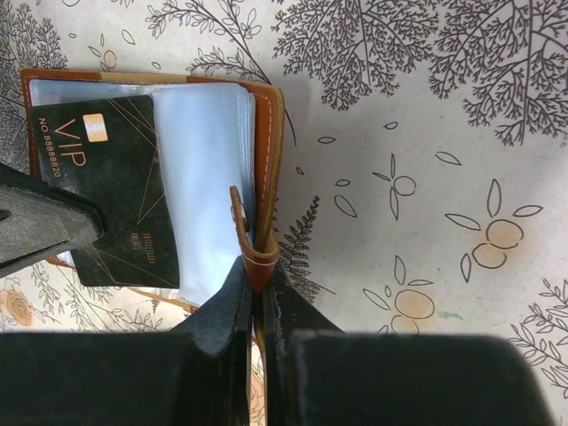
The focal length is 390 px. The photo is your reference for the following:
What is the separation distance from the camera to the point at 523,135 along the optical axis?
0.108 meters

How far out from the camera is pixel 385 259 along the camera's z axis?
0.134 metres

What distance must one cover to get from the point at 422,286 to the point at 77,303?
193mm

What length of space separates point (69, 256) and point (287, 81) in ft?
0.492

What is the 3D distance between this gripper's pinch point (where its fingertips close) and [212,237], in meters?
0.021

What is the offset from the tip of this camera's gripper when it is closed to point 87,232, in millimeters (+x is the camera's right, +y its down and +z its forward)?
(-77, -11, 15)

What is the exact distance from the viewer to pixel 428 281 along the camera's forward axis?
130 mm

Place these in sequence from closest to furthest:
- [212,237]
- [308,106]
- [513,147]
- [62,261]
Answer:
[513,147] < [308,106] < [212,237] < [62,261]

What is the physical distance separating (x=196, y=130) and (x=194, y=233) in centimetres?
4.3

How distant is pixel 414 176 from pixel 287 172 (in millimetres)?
43

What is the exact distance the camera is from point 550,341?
120 mm

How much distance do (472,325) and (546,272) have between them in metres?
0.028

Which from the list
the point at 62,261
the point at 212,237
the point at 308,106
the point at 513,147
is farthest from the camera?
the point at 62,261

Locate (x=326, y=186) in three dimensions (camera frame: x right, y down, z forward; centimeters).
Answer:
(1.4, -0.9, 13.6)

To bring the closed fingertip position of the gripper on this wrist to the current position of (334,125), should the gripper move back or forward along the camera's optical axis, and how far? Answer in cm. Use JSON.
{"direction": "back", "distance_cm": 2.0}

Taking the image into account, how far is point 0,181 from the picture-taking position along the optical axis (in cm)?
14.8

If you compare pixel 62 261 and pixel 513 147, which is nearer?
pixel 513 147

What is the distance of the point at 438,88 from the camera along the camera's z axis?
0.114 metres

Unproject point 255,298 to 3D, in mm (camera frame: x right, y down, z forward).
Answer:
(-8, 23, 104)

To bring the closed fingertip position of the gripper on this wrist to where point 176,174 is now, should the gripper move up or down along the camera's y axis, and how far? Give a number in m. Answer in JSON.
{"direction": "up", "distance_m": 0.035}

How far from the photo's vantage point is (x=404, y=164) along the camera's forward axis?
0.123 m

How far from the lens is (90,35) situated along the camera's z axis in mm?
161

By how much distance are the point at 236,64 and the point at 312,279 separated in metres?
0.084

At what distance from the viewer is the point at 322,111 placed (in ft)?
0.424

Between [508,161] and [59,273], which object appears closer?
[508,161]

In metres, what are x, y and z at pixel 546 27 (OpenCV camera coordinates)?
(0.066, -0.047, 0.100)

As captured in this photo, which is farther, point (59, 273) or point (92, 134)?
point (59, 273)
